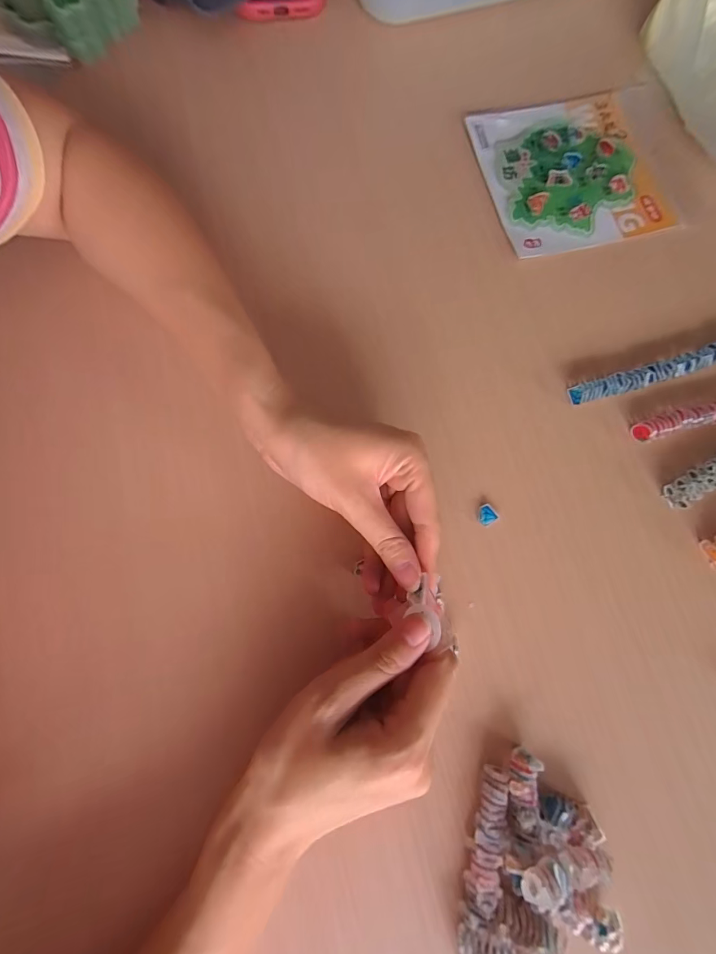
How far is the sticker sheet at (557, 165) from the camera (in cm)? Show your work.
Edges: (465, 117), (676, 224)
True size ≈ 18.8 cm
Size in pixels = √((676 - 465)² + (224 - 117)²) = 237 px
Focal length ≈ 400 px
Depth = focal length × true size / size in pixels = 400 × 18.8 / 237 = 31.7 cm
